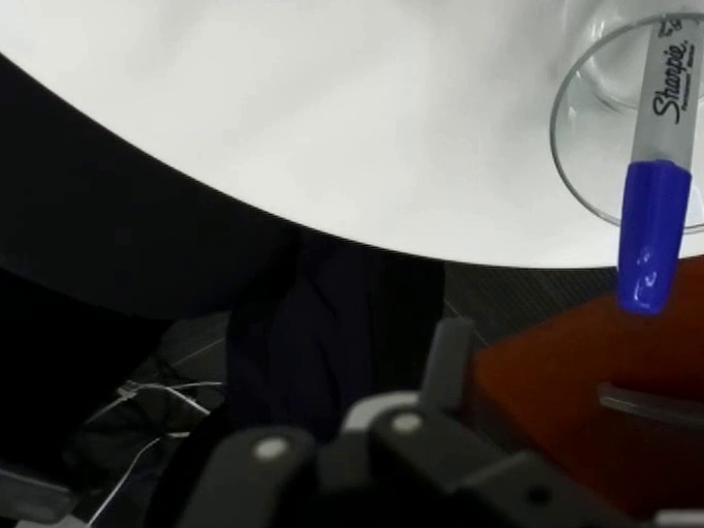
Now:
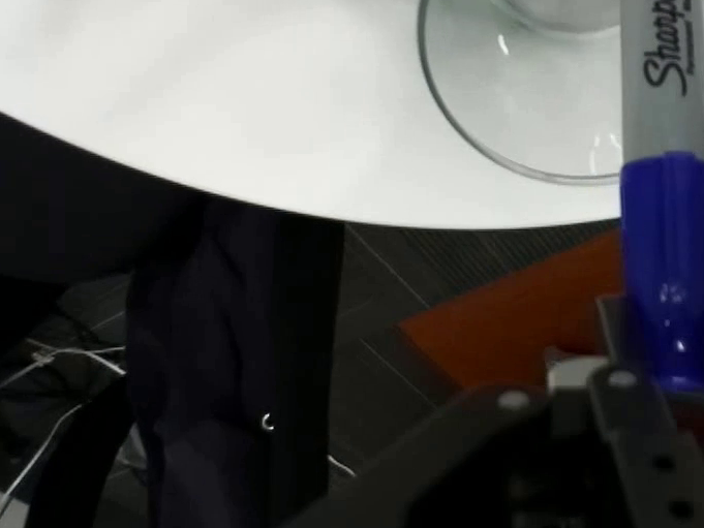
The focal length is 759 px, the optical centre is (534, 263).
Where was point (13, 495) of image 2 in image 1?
[95, 525]
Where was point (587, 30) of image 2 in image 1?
hidden
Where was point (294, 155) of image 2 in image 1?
[417, 206]
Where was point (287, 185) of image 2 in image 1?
[409, 231]
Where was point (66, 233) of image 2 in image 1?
[178, 274]
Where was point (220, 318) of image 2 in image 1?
[315, 350]
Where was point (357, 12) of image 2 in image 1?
[476, 93]
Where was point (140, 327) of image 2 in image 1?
[241, 356]
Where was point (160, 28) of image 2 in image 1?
[320, 108]
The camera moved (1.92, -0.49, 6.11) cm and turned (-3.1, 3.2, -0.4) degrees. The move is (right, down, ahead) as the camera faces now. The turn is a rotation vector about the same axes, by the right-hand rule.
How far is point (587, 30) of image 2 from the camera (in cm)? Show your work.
Match in image 1: hidden, so can't triangulate
Depth by eye ≈ 26.8 cm
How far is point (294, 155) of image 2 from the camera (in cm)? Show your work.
Match in image 1: (417, 206)
Lens distortion: small
With the camera's turn undone = (417, 206) rotated by (3.1, -3.2, 0.4) degrees = (373, 163)
Disparity in x = 373 − 294 = 79 px
Pixels from centre = 373 − 534 = -161 px
Depth = (focal length × move right − pixels from centre × move ahead) ÷ disparity = (759 × 1.92 − (-161) × 6.11) ÷ 79 = (1457.28 − (-983.71)) ÷ 79 = 2440.99 ÷ 79 = 30.9 cm
